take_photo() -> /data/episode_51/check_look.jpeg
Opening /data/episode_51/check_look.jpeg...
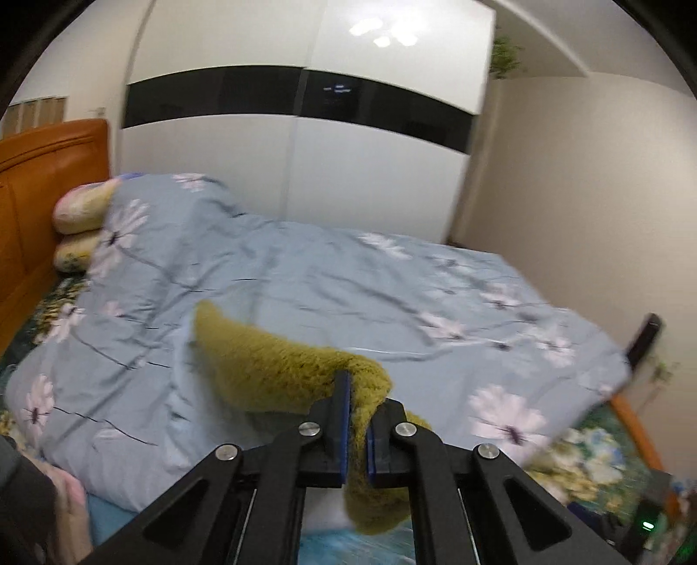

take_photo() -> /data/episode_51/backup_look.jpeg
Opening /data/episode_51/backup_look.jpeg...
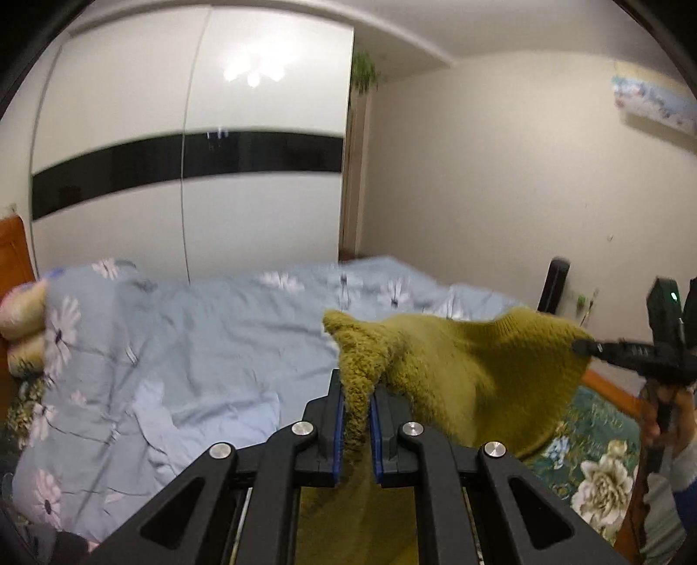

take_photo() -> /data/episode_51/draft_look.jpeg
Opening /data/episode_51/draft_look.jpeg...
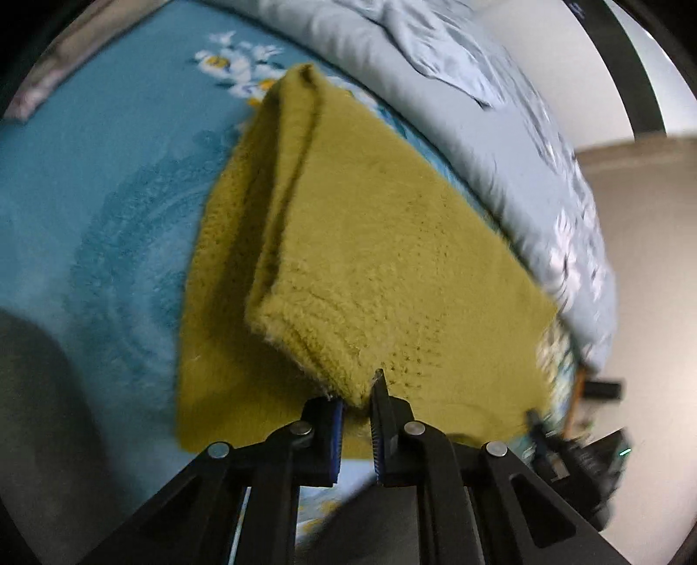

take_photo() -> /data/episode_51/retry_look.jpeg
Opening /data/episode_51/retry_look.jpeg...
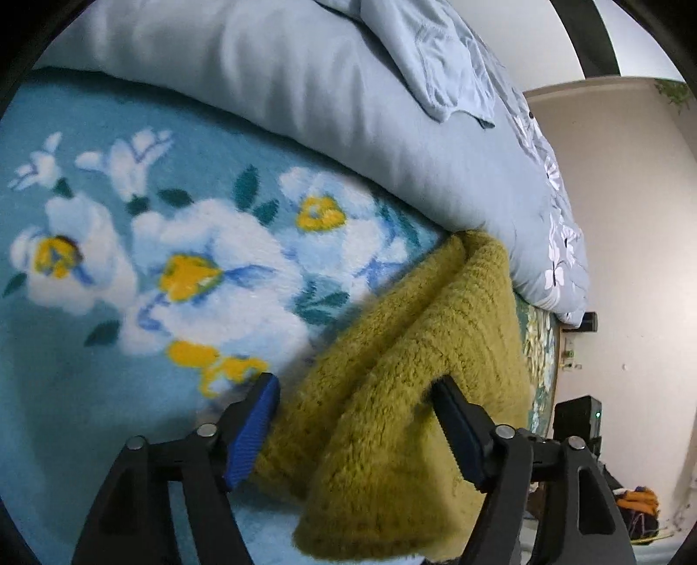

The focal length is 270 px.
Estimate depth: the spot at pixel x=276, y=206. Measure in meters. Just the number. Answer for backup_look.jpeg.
1.503

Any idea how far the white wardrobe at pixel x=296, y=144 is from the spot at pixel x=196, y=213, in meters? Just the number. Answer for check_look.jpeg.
0.755

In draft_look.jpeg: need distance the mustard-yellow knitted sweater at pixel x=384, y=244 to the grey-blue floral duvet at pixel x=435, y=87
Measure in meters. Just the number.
0.259

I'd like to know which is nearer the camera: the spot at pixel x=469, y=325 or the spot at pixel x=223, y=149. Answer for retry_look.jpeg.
spot at pixel x=223, y=149

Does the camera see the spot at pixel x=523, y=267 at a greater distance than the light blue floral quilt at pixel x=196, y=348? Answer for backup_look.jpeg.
Yes.

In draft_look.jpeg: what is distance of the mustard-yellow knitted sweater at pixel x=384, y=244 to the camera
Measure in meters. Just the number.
0.155

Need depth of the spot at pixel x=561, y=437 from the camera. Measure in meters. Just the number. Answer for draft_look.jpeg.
0.196

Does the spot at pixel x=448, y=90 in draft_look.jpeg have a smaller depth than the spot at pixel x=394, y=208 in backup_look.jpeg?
Yes.

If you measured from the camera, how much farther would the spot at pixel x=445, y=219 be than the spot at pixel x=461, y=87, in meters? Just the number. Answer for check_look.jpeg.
0.516

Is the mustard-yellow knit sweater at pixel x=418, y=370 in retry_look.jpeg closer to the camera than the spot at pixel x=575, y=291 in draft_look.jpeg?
Yes.

